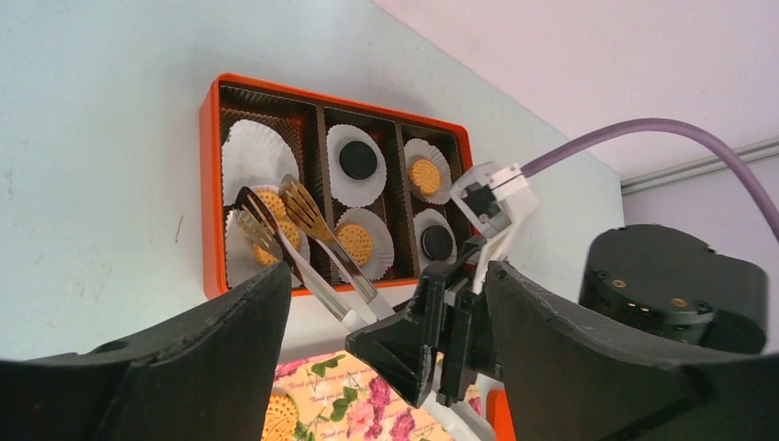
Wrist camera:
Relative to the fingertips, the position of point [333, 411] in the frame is lower.
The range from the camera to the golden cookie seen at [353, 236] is 435 millimetres.
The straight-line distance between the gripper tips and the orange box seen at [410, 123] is 355 millimetres.
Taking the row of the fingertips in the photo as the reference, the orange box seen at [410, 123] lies above it.
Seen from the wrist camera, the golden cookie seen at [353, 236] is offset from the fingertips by 40 millimetres left.
